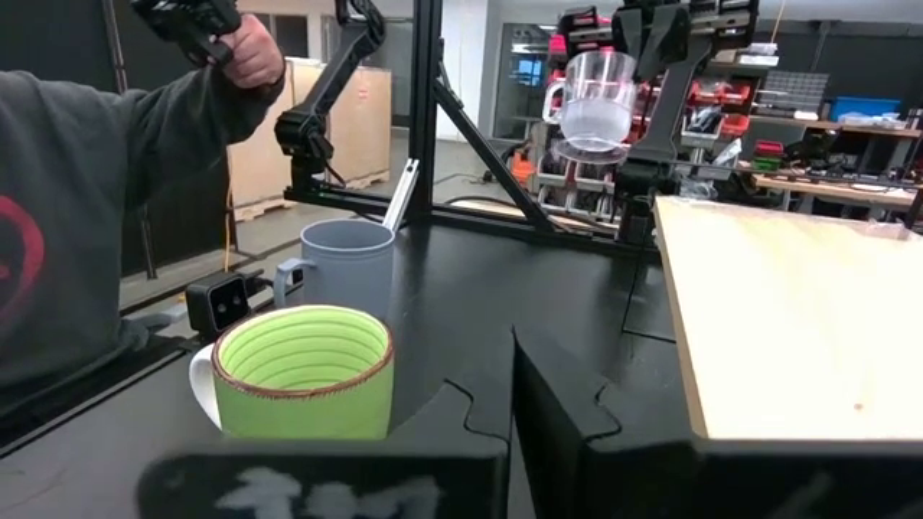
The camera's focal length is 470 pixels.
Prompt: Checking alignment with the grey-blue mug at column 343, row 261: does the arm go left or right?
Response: left

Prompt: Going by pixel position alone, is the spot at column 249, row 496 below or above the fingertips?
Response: below

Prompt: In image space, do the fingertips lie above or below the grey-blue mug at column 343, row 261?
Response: below

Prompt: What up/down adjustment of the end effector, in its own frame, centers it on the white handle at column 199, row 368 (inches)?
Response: 3.9 in down

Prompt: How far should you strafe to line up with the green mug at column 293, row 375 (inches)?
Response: 4.3 in to the left

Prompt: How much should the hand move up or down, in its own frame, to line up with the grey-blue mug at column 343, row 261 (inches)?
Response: 3.7 in down

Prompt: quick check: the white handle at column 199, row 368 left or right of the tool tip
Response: left

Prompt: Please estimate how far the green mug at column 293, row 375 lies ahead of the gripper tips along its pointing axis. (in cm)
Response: around 13.5 cm

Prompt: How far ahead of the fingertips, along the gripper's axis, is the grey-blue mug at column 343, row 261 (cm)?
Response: around 30.1 cm

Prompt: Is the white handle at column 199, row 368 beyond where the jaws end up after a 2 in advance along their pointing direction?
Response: yep

